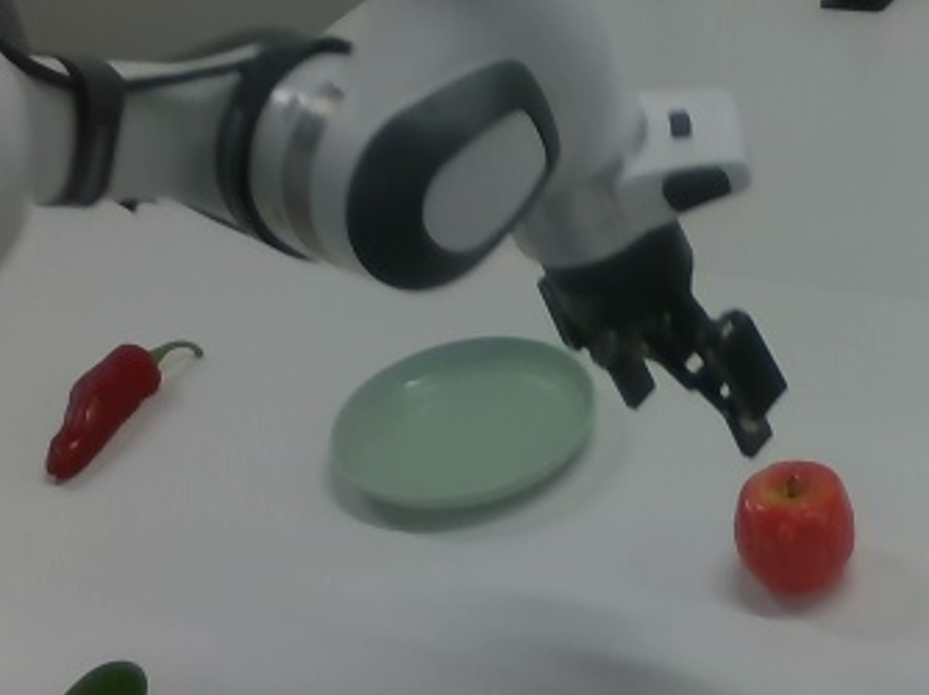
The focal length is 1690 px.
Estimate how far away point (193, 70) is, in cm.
77.2
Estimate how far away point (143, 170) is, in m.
0.753
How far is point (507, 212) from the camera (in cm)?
74.4
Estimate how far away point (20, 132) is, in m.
0.587
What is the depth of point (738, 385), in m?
0.873
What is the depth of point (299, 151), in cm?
73.0
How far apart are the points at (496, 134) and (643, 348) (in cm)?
20.6
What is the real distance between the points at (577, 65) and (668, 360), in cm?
19.3
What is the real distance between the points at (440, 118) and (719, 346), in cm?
21.5
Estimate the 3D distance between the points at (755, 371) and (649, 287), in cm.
7.3
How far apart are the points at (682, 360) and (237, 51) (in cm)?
28.0
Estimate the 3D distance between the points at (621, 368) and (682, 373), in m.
0.089
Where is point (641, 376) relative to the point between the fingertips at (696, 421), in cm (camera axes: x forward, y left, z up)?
2.1, 3.2, 2.5
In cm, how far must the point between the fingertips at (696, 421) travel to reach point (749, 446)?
5.1
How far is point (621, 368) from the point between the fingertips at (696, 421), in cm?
5.3
